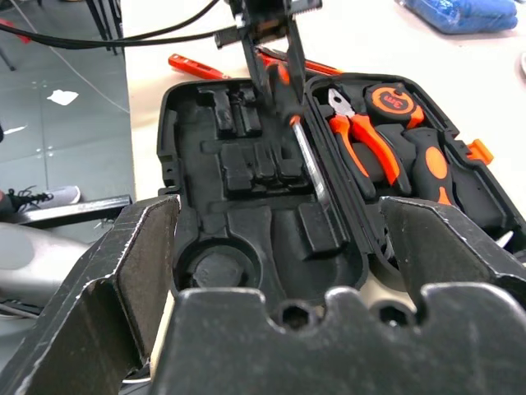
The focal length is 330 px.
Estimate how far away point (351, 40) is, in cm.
45.8
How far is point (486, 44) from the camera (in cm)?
47.5
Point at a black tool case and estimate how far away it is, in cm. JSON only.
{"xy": [255, 228], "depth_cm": 24.1}
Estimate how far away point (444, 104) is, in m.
0.374
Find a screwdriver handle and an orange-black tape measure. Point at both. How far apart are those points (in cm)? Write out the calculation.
Screwdriver handle: at (431, 174), depth ≈ 27.9 cm
Orange-black tape measure: at (389, 103), depth ≈ 34.0 cm
Difference across the image ≈ 8.0 cm
Depth difference = 34.0 - 27.9 = 6.1 cm
Straight-line distance = √(difference across the image² + depth difference²) = √(8.0² + 6.1²) = 10.1 cm
